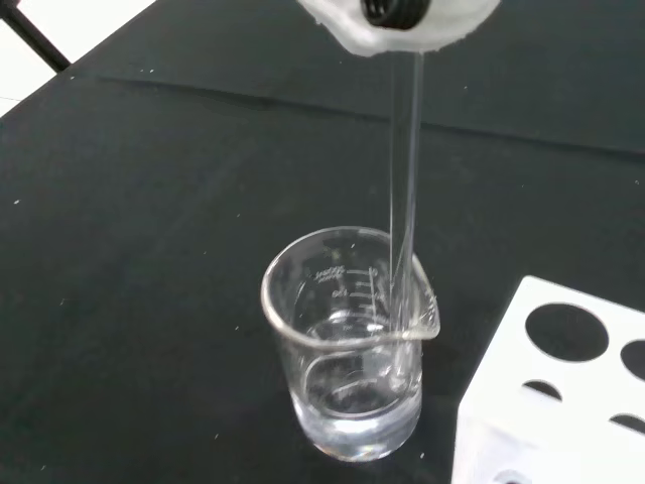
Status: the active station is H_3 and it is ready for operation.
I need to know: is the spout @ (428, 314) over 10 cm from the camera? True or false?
true

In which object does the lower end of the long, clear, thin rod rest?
The lower end of the rod rests in the glass beaker.

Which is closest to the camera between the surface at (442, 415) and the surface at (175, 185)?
surface at (442, 415)

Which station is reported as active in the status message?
Station H_3

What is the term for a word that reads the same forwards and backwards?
Such a word is called a palindrome.

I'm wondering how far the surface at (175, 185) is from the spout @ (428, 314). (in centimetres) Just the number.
28.4

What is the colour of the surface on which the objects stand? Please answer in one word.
Black

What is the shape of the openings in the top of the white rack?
Round holes

